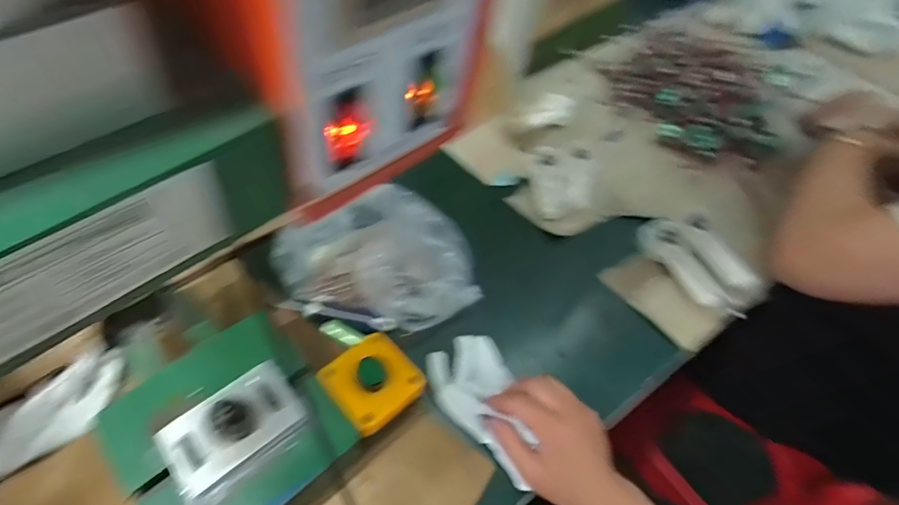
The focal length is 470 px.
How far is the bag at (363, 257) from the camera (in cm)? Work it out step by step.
Edge pixels: (290, 298), (457, 224)
Physical size ≈ 19.9 cm
Size in the image = √((457 - 290)² + (298 - 224)²) = 183 px
Distance from the camera = focal length × physical size / size in the image = 470 × 19.9 / 183 = 51.1 cm
